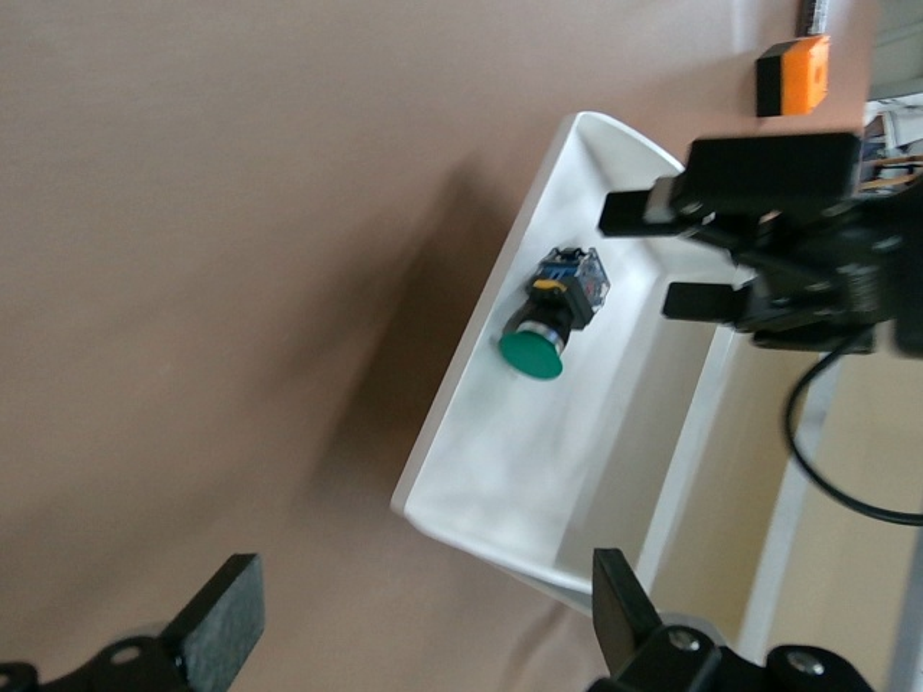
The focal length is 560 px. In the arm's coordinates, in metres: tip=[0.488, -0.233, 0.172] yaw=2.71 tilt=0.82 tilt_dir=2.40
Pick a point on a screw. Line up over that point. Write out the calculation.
Screw: pixel (802, 662)
Where the gripper would land: (196, 403)
Gap right in the picture ~ 0.003 m
Gap up in the picture ~ 0.029 m, ignoring height (the point only appears below the landing spot because of the viewpoint)
Picture right, in the arm's axes = (cos(yaw), sin(yaw)) = (cos(2.71), sin(2.71)) = (-0.908, 0.418)
Picture up, in the arm's axes = (-sin(yaw), cos(yaw)) = (-0.418, -0.908)
Move = gap right * picture right + gap up * picture up = 0.003 * (-0.908, 0.418) + 0.029 * (-0.418, -0.908) = (-0.015, -0.025) m
Goal = tip + move = (0.488, -0.233) + (-0.015, -0.025) = (0.473, -0.258) m
Distance to move = sqrt((-0.015)**2 + (-0.025)**2) = 0.029 m
Lined up before moving (within 0.02 m)? 0.029 >= 0.02, so no
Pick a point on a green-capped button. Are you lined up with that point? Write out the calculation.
Green-capped button: pixel (527, 352)
Where the gripper would land: (196, 403)
Gap right in the picture ~ 0.147 m
Gap up in the picture ~ 0.011 m
Picture right, in the arm's axes = (cos(yaw), sin(yaw)) = (cos(2.71), sin(2.71)) = (-0.908, 0.418)
Picture up, in the arm's axes = (-sin(yaw), cos(yaw)) = (-0.418, -0.908)
Move = gap right * picture right + gap up * picture up = 0.147 * (-0.908, 0.418) + 0.011 * (-0.418, -0.908) = (-0.138, 0.051) m
Goal = tip + move = (0.488, -0.233) + (-0.138, 0.051) = (0.350, -0.182) m
Distance to move = sqrt((-0.138)**2 + 0.051**2) = 0.147 m
Lined up (within 0.02 m)? 0.147 >= 0.02, so no
